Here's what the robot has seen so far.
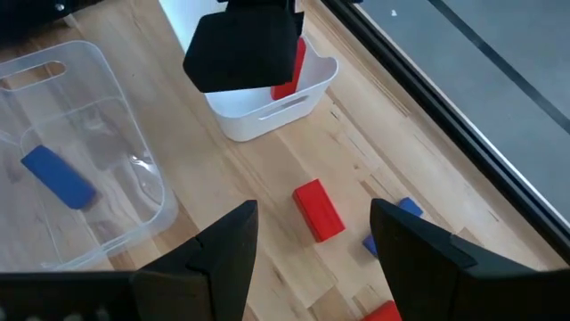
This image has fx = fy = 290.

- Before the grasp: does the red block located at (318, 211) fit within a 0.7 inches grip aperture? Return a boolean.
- false
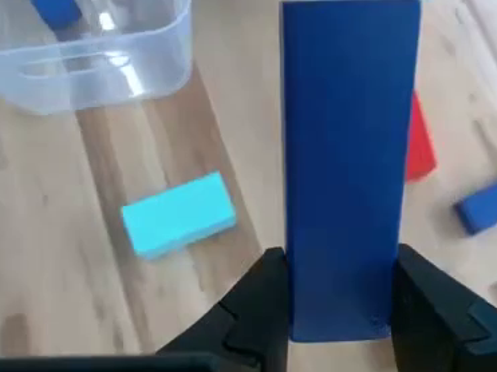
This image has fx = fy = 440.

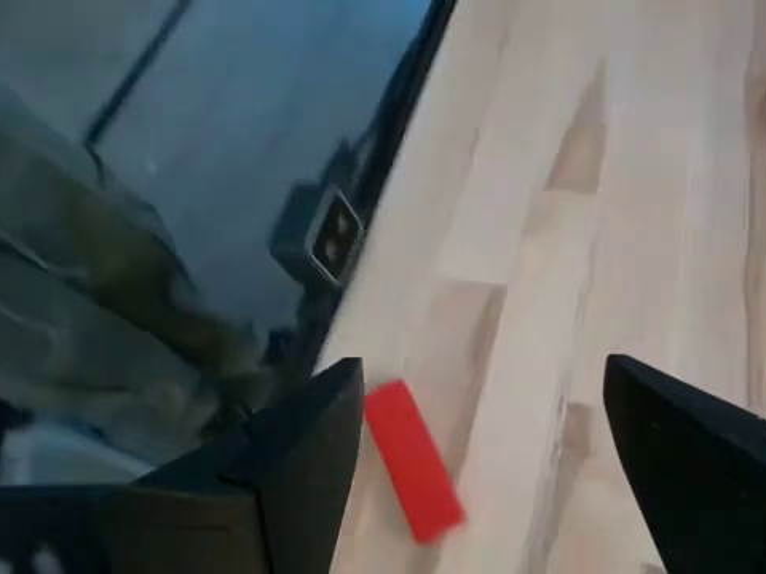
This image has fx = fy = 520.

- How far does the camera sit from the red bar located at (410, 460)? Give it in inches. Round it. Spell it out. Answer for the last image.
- ten inches
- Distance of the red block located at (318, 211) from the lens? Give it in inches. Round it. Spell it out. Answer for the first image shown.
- twelve inches
